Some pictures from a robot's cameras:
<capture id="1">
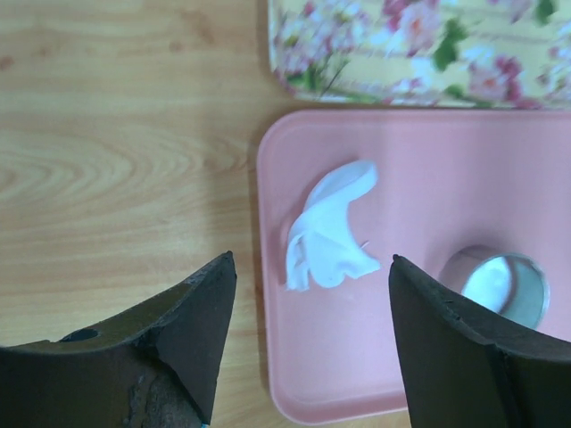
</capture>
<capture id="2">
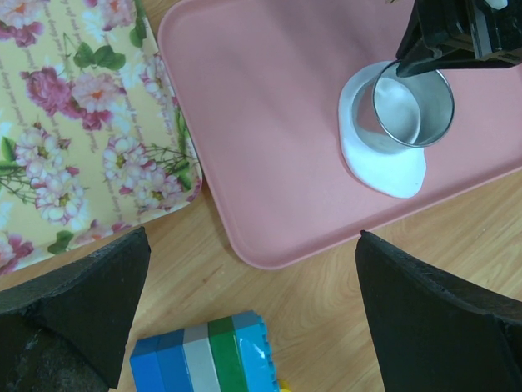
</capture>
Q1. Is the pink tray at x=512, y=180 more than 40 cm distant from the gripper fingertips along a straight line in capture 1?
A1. no

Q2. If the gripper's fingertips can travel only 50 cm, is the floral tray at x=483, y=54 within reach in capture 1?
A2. yes

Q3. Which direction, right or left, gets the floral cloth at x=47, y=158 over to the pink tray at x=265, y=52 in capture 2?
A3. right

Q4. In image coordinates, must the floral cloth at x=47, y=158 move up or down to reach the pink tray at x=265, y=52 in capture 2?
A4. up

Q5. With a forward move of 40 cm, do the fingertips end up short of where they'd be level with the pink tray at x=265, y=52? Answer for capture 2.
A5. no

